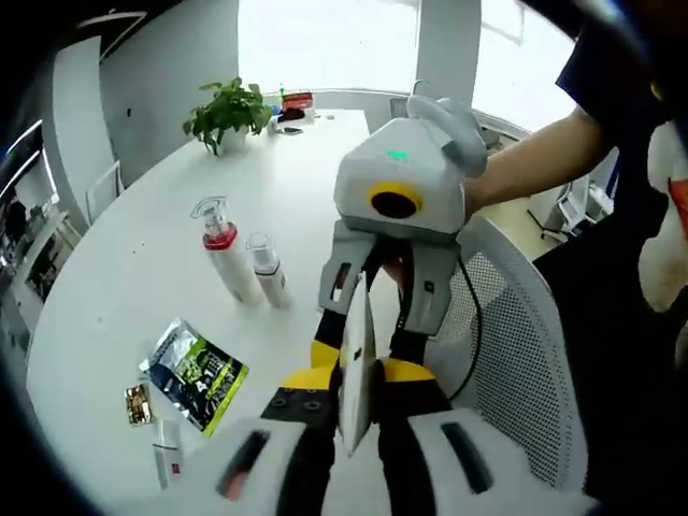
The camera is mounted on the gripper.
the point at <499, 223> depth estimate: 1.86 m
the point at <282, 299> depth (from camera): 0.30 m
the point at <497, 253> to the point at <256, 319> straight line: 0.32 m
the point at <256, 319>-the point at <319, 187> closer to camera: the point at <256, 319>
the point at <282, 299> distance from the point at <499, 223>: 2.26 m
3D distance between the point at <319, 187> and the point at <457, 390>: 0.53 m
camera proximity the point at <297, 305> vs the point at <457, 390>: the point at <457, 390>
